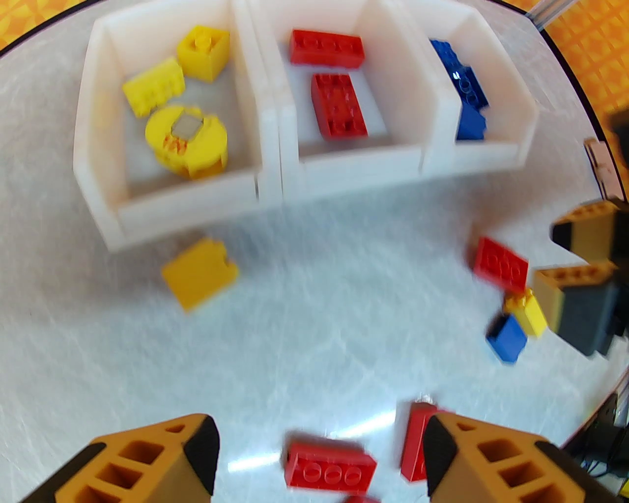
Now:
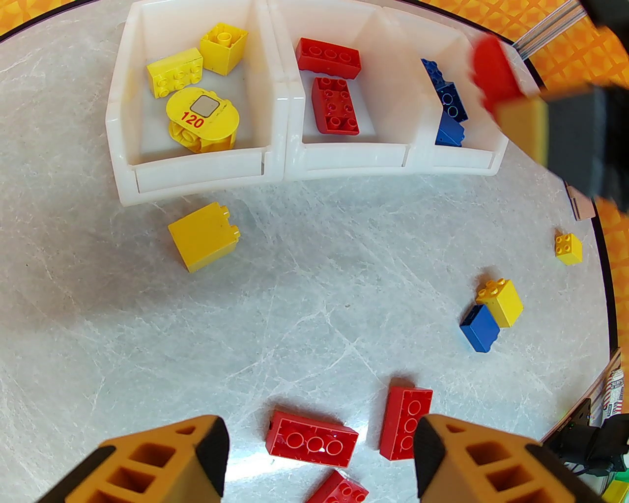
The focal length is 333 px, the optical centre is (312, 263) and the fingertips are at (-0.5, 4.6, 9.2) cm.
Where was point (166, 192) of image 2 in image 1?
[155, 231]
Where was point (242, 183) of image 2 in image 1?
[237, 211]
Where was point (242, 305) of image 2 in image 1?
[250, 341]
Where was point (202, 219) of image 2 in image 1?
[195, 260]
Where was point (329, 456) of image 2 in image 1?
[348, 486]
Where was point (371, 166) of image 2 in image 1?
[383, 174]
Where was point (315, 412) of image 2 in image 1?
[333, 444]
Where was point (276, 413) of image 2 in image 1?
[292, 447]
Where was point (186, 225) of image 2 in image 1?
[179, 269]
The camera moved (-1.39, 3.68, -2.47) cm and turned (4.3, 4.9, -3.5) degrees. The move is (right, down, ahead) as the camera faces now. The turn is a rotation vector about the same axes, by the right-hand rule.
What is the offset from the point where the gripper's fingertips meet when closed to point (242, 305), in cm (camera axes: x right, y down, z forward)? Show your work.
Same point in image 1: (250, 341)
Lens distortion: small
With the camera's turn undone = (250, 341) rotated by (-4.3, -4.9, 3.5) degrees = (213, 365)
Shift in y = 365 - 305 = 60 px
Pixels from centre = 365 - 263 = 102 px
Depth = (focal length × move down - pixels from centre × move ahead) / shift = (333 × 3.68 - 102 × (-2.47)) / 60 = (1225.44 - (-251.94)) / 60 = 1477.38 / 60 = 24.6 cm
Right of the camera ≈ -5.4 cm
Down from the camera ≈ 3.2 cm
From the fingertips = (right, down, depth) - fingertips = (-5.4, 3.2, 24.6) - (-0.5, 4.6, 9.2) = (-4.9, -1.4, 15.4) cm
Between the fingers? no
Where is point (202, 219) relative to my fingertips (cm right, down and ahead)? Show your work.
Same point in image 1: (195, 260)
Lens distortion: small
With the camera's turn undone = (195, 260) rotated by (-4.3, -4.9, 3.5) degrees = (161, 277)
Shift in y = 277 - 219 = 58 px
Pixels from centre = 277 - 263 = 14 px
Depth = (focal length × move down - pixels from centre × move ahead) / shift = (333 × 3.68 - 14 × (-2.47)) / 58 = (1225.44 - (-34.58)) / 58 = 1260.02 / 58 = 21.7 cm
Right of the camera ≈ -7.5 cm
Down from the camera ≈ -3.0 cm
From the fingertips = (right, down, depth) - fingertips = (-7.5, -3.0, 21.7) - (-0.5, 4.6, 9.2) = (-7.0, -7.6, 12.5) cm
Between the fingers? no
